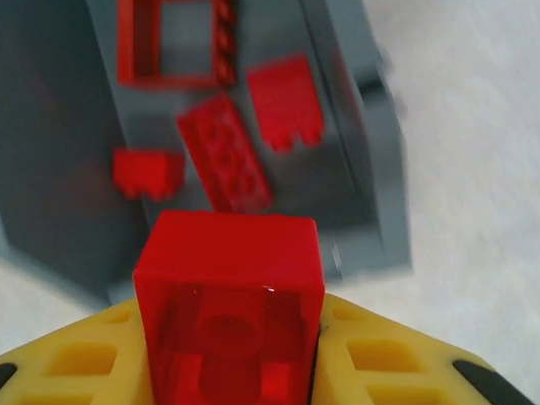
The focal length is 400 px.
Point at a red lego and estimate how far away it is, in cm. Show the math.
Position in the image: (230, 284)
Endpoints: (140, 311), (320, 311)
Apparent size = 320 − 140 = 180 px
True size ≈ 2.8 cm
Depth = focal length × true size / apparent size = 400 × 2.8 / 180 = 6.2 cm
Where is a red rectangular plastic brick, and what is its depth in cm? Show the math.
Position in the image: (223, 156)
Endpoints: (198, 171), (253, 147)
Apparent size = √((253 − 198)² + (171 − 147)²) = 60 px
True size ≈ 3.4 cm
Depth = focal length × true size / apparent size = 400 × 3.4 / 60 = 22.7 cm
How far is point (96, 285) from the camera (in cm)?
19.1
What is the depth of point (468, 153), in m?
0.21
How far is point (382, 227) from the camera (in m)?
0.15
